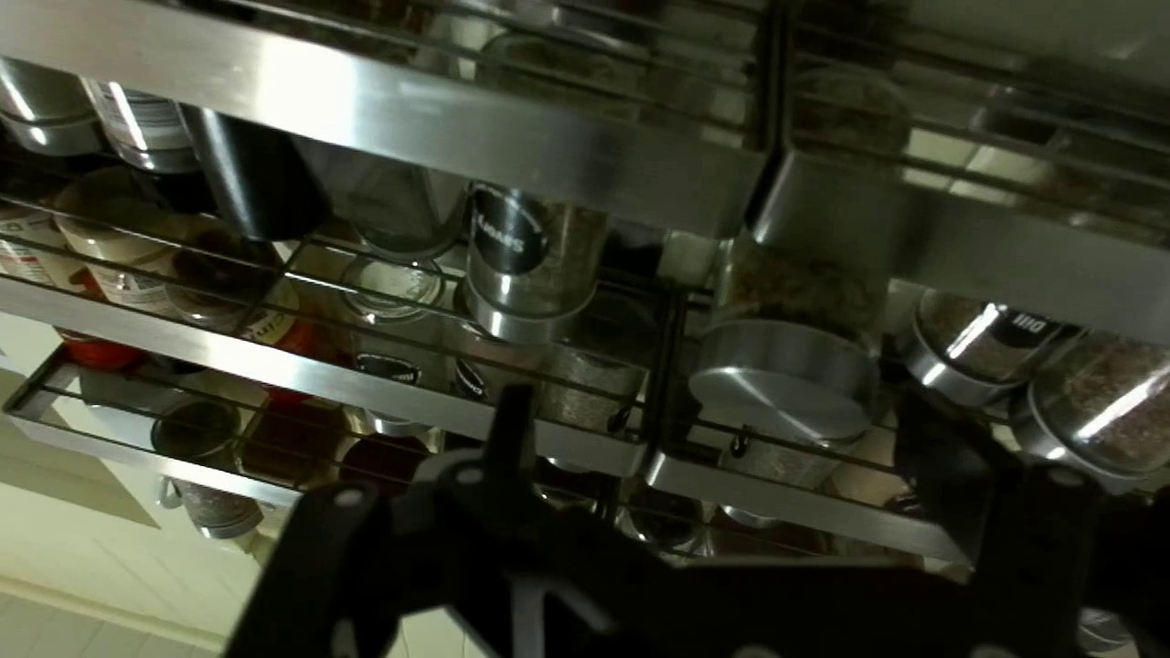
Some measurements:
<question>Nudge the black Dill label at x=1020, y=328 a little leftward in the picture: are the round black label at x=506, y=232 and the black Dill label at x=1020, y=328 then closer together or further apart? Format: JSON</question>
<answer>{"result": "closer together"}</answer>
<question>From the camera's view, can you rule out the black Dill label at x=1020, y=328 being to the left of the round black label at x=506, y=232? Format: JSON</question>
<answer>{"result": "yes"}</answer>
